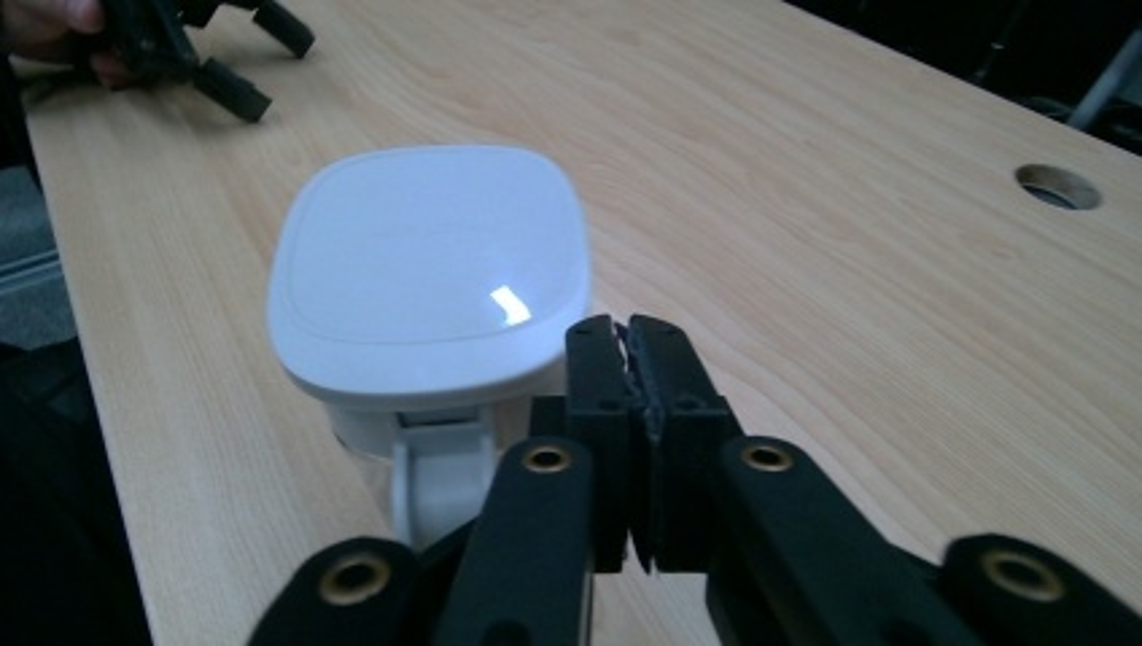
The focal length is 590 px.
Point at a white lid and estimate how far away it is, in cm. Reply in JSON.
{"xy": [429, 275], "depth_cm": 14.5}
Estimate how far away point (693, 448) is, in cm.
7.7
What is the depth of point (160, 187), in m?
0.34
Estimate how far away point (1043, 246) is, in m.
0.34
